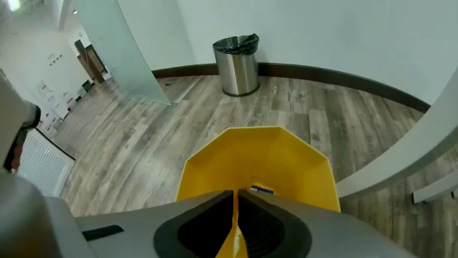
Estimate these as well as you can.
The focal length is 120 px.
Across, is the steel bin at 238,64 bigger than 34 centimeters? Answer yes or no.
No
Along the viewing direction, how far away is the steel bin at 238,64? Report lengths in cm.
59.5
